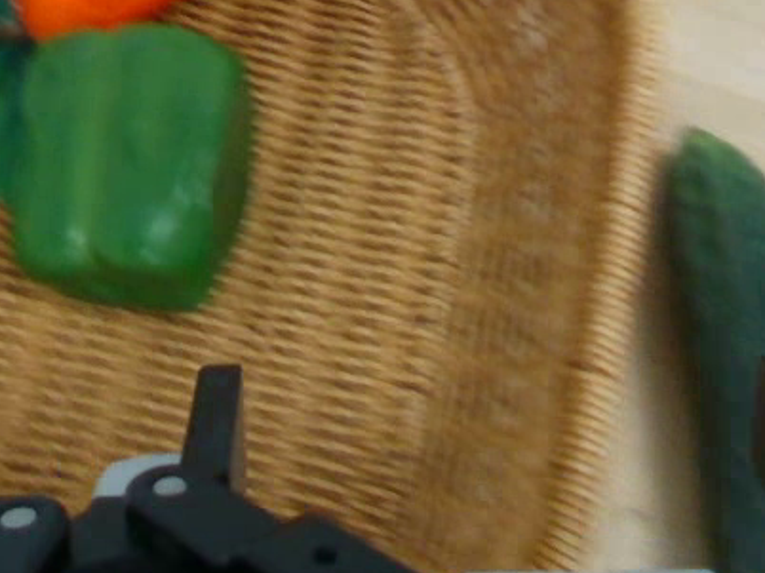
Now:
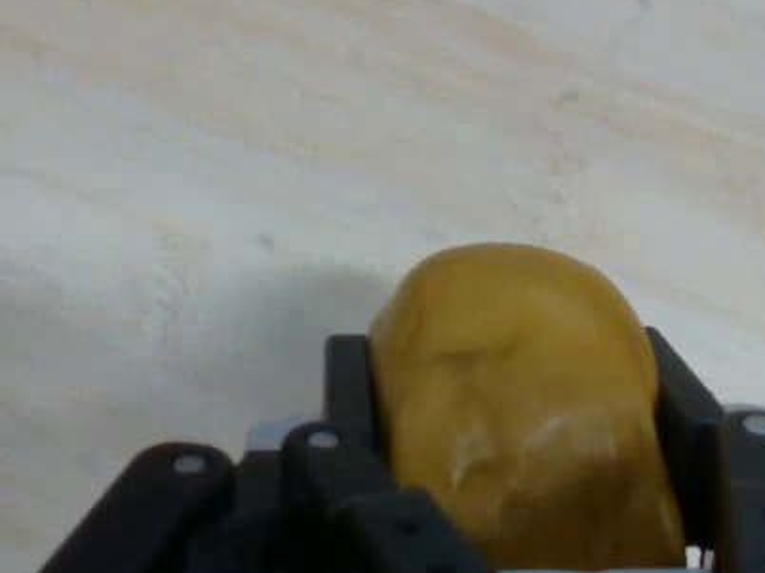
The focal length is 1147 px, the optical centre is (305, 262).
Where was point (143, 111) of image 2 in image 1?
out of view
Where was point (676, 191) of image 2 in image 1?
out of view
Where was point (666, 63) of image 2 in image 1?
out of view
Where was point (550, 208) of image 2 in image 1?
out of view
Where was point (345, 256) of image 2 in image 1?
out of view
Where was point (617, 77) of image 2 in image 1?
out of view
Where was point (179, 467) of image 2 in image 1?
on the gripper
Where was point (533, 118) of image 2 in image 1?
out of view
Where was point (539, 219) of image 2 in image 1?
out of view
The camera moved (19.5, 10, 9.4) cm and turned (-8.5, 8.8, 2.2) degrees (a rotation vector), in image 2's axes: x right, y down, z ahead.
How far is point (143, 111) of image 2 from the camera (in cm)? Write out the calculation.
In image 1: out of view, so can't triangulate
Estimated depth ≈ 26.0 cm
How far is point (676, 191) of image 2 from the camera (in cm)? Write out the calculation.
In image 1: out of view, so can't triangulate
Estimated depth ≈ 26.2 cm
